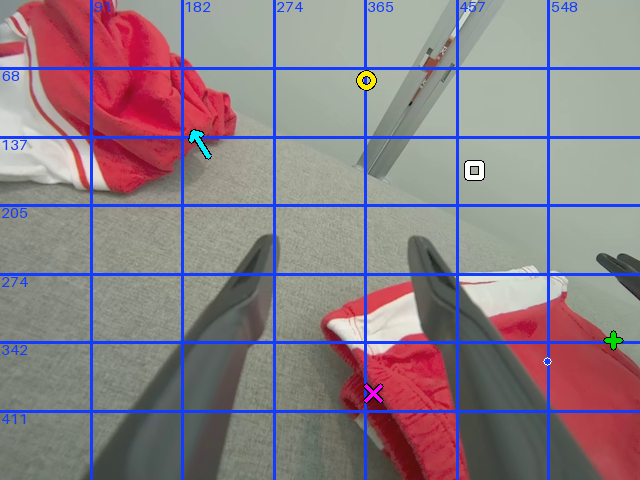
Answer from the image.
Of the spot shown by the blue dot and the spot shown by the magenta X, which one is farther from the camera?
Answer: The spot shown by the blue dot
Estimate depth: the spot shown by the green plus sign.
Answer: 35.9 cm
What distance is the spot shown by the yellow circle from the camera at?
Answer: 61.1 cm
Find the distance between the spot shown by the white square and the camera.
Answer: 69.3 cm
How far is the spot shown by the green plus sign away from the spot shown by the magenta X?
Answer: 37.6 cm
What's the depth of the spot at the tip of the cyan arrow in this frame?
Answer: 21.2 cm
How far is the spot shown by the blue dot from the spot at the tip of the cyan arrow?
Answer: 32.1 cm
